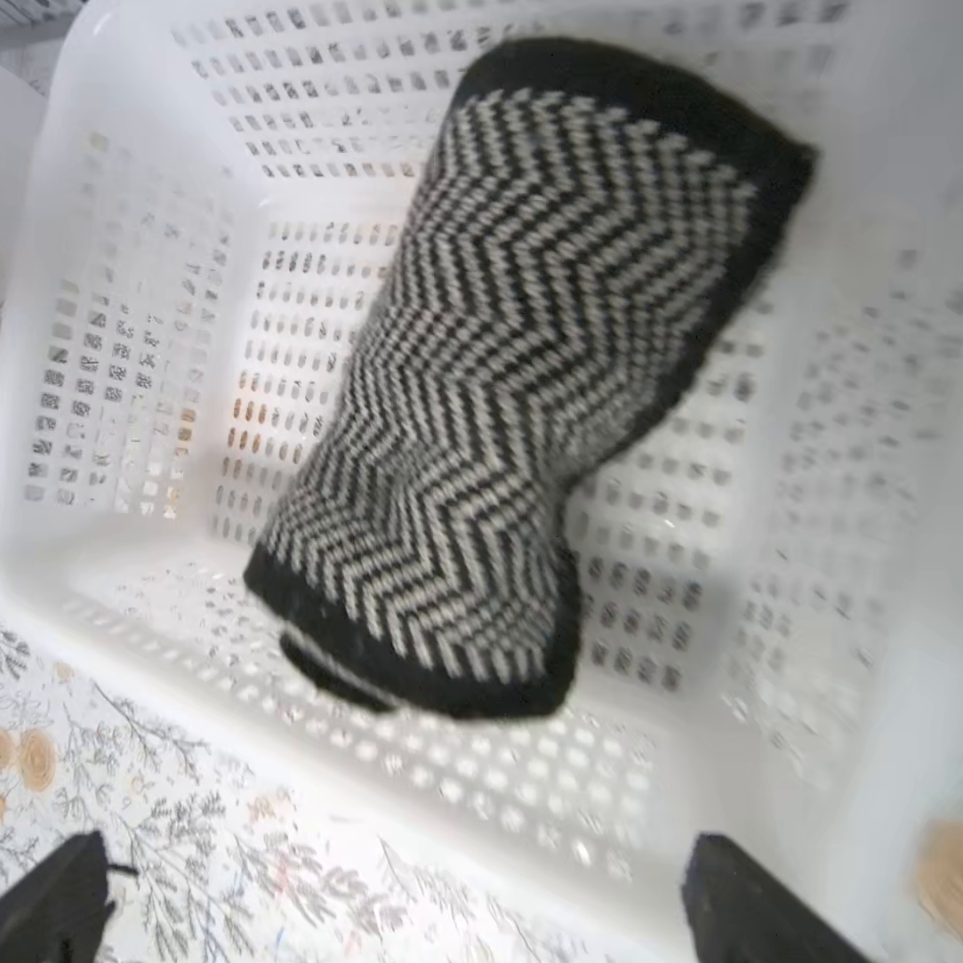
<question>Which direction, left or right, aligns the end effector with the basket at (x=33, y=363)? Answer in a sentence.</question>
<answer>Relative to the gripper, the basket at (x=33, y=363) is on the left.</answer>
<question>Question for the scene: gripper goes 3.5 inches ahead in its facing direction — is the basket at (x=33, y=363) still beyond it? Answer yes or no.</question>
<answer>Yes</answer>
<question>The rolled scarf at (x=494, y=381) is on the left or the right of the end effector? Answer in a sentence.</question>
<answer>Relative to the gripper, the rolled scarf at (x=494, y=381) is on the right.</answer>
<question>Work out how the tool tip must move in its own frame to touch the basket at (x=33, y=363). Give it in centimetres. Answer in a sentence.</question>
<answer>In the gripper's frame, the offset from the fingertips to the basket at (x=33, y=363) is 17.4 centimetres left, 2.7 centimetres up and 22.1 centimetres forward.</answer>
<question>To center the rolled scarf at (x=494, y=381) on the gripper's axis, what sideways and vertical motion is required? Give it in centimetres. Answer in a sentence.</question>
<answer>In the gripper's own frame, pointing the fingers straight at the rolled scarf at (x=494, y=381) calls for a shift of 2.9 centimetres right and 4.3 centimetres up.</answer>
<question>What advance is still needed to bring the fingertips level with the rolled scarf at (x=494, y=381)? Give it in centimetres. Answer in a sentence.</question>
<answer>The approach depth from the fingertips to the rolled scarf at (x=494, y=381) is about 12.3 centimetres.</answer>
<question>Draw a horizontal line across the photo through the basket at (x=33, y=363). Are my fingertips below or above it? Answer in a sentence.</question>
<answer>In the photo, the fingertips are below the basket at (x=33, y=363).</answer>
